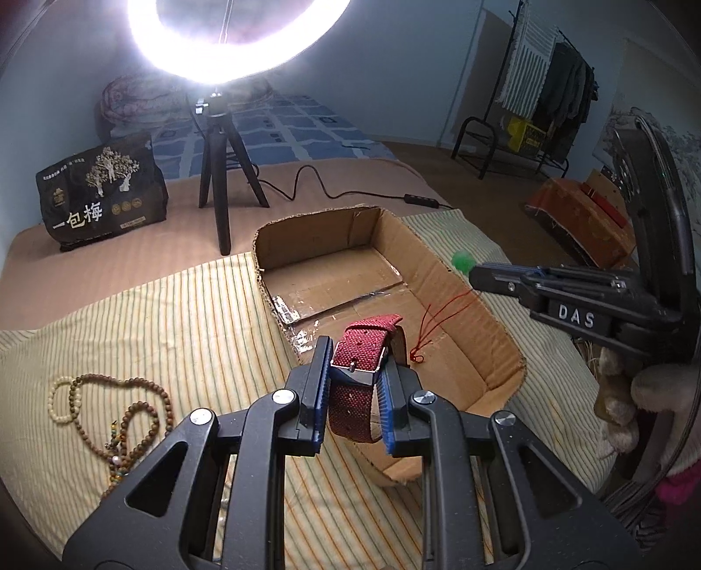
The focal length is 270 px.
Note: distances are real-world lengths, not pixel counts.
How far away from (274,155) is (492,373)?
1.986ft

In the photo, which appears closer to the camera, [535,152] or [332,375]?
[332,375]

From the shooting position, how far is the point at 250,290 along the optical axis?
0.934 ft

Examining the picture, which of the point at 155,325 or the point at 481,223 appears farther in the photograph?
the point at 481,223

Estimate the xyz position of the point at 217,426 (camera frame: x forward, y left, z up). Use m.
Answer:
(0.064, 0.040, -0.045)

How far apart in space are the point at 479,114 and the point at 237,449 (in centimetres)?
250.0

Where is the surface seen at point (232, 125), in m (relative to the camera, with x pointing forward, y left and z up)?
(0.278, 0.149, 0.190)

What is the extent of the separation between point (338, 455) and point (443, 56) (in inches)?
85.03

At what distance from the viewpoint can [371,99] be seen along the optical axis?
4.913ft

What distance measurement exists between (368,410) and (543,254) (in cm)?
141.7

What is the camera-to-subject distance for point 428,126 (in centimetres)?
179.0

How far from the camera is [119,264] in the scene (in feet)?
0.885

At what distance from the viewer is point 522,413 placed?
0.740 feet

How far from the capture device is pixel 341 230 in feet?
1.067

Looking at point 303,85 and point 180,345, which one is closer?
point 180,345

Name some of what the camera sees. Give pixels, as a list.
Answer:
- cardboard box (464, 281)

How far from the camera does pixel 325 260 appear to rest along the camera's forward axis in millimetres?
328

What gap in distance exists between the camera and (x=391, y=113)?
1623 millimetres
